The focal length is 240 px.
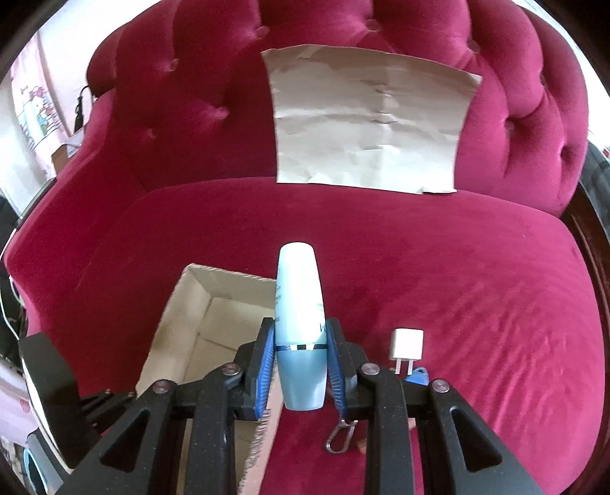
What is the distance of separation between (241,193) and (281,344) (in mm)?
332

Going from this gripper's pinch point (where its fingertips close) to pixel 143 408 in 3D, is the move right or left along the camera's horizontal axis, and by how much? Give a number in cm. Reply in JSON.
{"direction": "left", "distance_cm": 5.0}

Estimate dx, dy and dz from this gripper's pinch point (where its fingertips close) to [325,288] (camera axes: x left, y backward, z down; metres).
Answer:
(-0.027, -0.136, -0.009)

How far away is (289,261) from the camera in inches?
4.99

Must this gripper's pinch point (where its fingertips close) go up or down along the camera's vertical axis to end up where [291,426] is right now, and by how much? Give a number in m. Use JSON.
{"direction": "down", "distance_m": 0.120}

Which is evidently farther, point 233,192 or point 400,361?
point 233,192

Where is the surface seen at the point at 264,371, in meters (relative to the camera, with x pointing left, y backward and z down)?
(0.014, -0.084, 0.042)

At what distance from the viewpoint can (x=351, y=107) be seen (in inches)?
11.30

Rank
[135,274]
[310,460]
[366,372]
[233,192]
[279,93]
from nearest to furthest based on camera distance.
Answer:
[366,372]
[310,460]
[279,93]
[135,274]
[233,192]

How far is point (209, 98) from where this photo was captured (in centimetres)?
32.0

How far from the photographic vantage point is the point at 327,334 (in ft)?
0.358

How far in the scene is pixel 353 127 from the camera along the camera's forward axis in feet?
1.027

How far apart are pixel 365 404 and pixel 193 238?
344mm

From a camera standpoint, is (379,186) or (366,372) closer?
(366,372)

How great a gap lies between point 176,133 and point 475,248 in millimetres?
566

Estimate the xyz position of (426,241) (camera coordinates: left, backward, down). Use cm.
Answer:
(-16.7, -28.1, -3.0)

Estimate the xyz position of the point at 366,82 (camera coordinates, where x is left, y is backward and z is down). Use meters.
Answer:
(-0.090, -0.243, -0.250)

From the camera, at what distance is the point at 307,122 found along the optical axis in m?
0.320

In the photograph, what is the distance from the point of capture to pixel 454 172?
1.051ft

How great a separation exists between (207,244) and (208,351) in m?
0.161

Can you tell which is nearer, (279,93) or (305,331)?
(305,331)

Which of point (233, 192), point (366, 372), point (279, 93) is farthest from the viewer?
point (233, 192)

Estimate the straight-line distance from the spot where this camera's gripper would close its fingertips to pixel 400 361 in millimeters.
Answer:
131

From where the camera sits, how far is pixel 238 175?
1.396ft

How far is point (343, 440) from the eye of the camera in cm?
17.3

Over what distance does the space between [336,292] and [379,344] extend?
2.98 inches

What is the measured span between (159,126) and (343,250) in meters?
0.451
